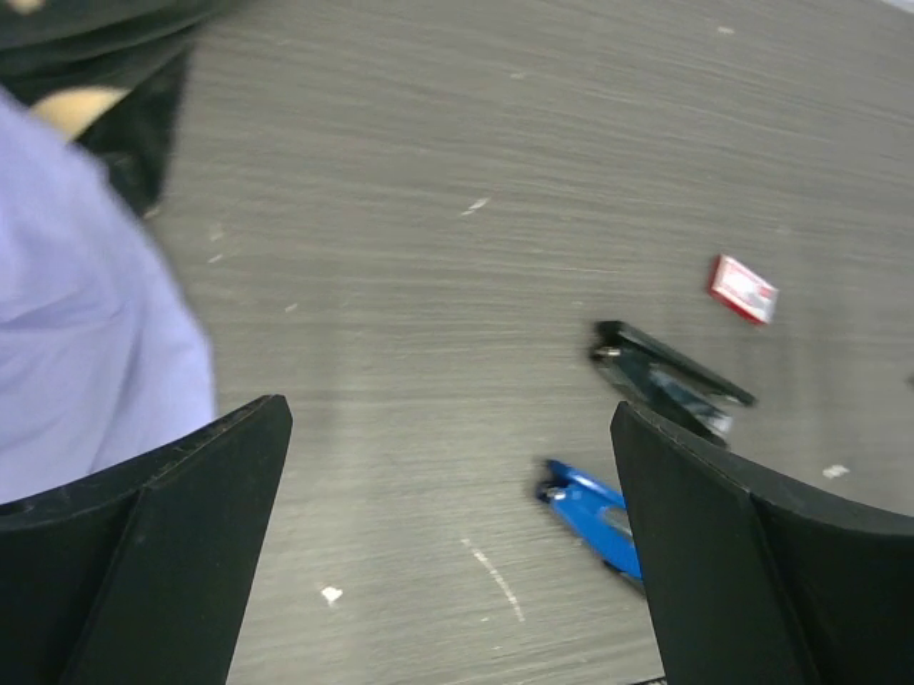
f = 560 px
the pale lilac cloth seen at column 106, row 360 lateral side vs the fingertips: Left.
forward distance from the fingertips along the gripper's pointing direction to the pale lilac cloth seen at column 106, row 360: 102 mm.
